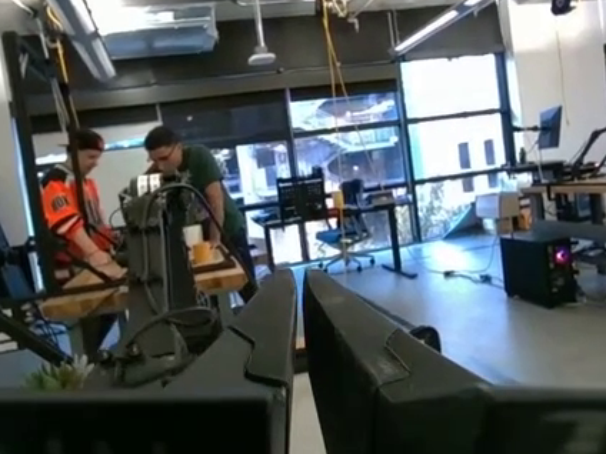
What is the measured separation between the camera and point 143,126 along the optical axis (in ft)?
15.350

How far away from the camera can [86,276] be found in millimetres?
1961

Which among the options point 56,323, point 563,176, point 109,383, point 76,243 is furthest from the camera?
point 563,176

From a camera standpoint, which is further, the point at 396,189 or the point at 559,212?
the point at 396,189

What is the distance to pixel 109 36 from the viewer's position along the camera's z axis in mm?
4033

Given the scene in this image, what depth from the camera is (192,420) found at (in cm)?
3.5

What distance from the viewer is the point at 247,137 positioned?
16.113ft

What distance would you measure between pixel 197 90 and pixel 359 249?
2.345 metres

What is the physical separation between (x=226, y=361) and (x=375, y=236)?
16.165 ft

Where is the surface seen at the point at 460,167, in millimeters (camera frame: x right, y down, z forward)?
(1729, -661, 5324)

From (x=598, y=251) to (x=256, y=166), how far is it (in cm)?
307.6

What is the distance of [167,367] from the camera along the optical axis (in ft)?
1.319

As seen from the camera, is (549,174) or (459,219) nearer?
(549,174)

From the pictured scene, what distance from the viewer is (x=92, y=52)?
3448 mm

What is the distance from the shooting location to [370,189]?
5042 mm

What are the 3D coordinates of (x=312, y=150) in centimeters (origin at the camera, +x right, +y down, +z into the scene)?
(8.7, -82.4, 504.5)

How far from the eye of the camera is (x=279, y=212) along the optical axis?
4.581m

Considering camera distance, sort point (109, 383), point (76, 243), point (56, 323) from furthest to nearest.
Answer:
point (76, 243) → point (56, 323) → point (109, 383)

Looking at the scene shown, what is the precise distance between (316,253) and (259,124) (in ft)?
4.858

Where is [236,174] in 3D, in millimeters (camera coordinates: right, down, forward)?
(-712, -555, 4908)

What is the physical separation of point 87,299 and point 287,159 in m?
3.596

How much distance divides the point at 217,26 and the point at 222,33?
0.285ft

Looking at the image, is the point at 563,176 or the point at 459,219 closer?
the point at 563,176
